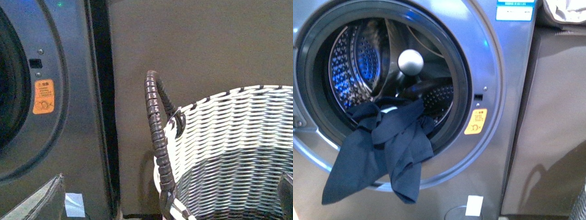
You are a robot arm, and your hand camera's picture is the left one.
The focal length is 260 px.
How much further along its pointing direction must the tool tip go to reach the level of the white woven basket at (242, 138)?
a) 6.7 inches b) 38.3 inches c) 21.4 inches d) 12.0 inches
d) 12.0 inches
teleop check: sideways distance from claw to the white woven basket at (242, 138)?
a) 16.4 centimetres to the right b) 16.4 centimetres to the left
a) 16.4 centimetres to the right
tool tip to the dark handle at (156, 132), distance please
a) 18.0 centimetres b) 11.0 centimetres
b) 11.0 centimetres
